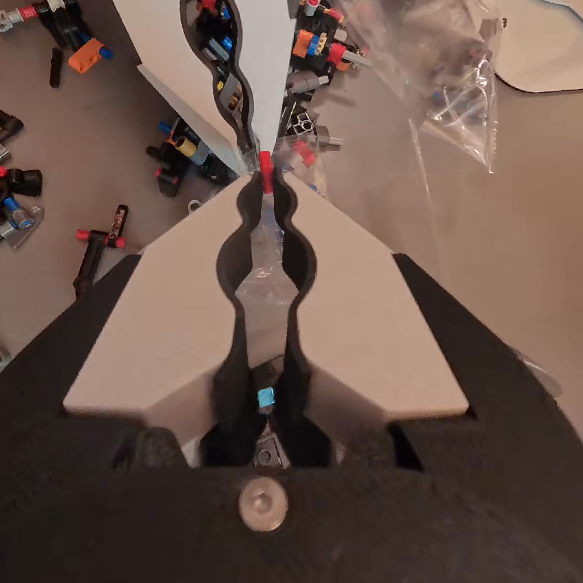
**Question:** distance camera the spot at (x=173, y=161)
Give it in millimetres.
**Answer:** Close to 212 mm.

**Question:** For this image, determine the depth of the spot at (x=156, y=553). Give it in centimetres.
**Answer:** 5.1 cm.

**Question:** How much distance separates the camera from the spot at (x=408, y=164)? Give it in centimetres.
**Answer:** The depth is 25.4 cm.

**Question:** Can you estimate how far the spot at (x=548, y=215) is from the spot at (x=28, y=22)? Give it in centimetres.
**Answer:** The distance is about 34.1 cm.

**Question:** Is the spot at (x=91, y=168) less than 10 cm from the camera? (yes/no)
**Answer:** No.

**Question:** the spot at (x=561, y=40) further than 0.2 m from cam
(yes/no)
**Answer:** Yes.

